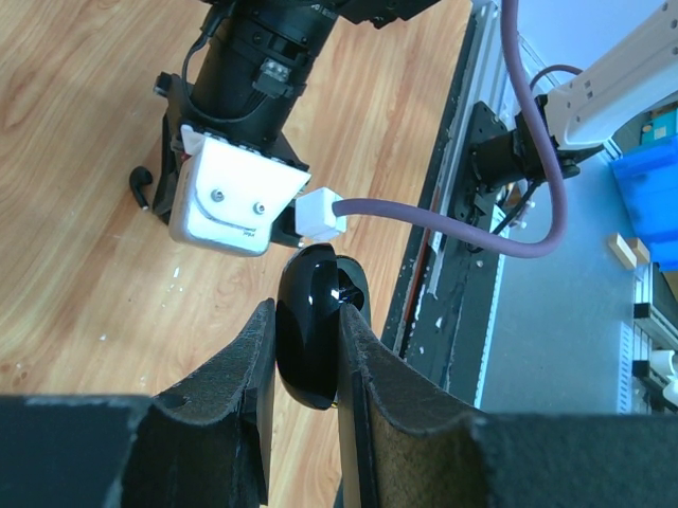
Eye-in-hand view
Q1. What is the depth value of the surface at (66, 59)? I need it in cm. Round it.
A1. 32

Q2. How far is the surface at (67, 112) from where the picture was taken? I need it in cm. Round it.
A2. 32

Q3. I wonder if the surface at (228, 391) is further away from the camera than the surface at (164, 79).
A3. No.

Q4. camera to the surface at (567, 407) longer than camera to the surface at (558, 125)?
A4. Yes.

Q5. distance from the surface at (164, 79) to the surface at (567, 407)? I need it in cm. Round it.
A5. 65

Q6. What is the distance between the camera and the surface at (662, 89)? I need it in cm. Round it.
A6. 38

Q7. What is the true 3D distance from the surface at (67, 112) to the surface at (558, 125)? I need it in cm. Round it.
A7. 45

